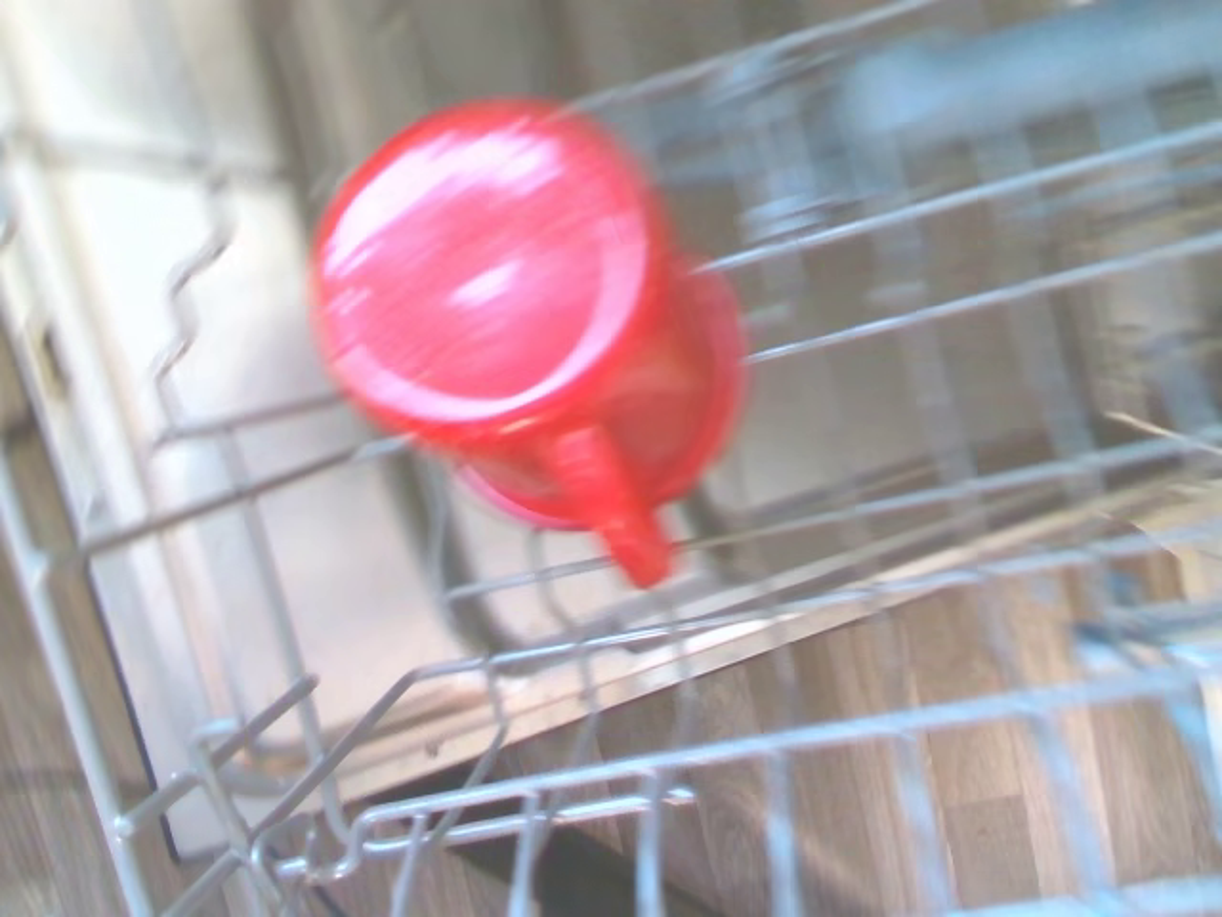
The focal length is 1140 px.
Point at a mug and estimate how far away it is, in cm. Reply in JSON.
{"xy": [516, 316], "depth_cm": 24.7}
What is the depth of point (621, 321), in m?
0.243
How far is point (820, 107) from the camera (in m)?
0.336
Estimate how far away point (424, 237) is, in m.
0.252
